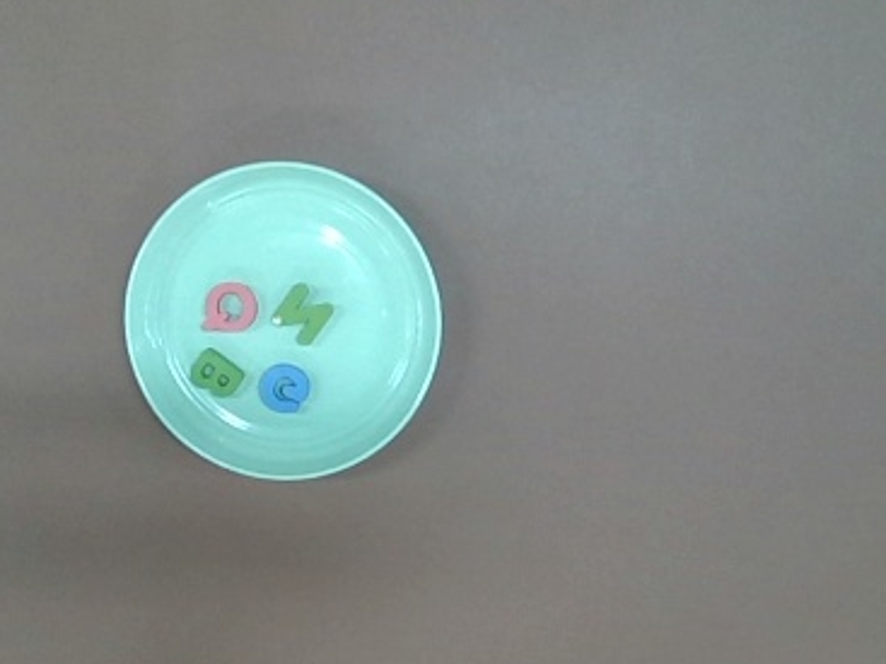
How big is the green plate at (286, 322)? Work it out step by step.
True size ≈ 19.8 cm
Edge pixels: (283, 162), (283, 479)
Size in the image = 479 − 162 = 317 px
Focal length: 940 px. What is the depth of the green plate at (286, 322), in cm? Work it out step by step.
Distance = focal length × true size / size in the image = 940 × 19.8 / 317 = 58.7 cm
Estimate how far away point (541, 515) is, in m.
0.625
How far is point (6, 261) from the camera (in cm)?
60.5
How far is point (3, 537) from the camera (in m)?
0.642
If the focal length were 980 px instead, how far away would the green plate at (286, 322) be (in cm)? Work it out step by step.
Distance = focal length × true size / size in the image = 980 × 19.8 / 317 = 61.2 cm
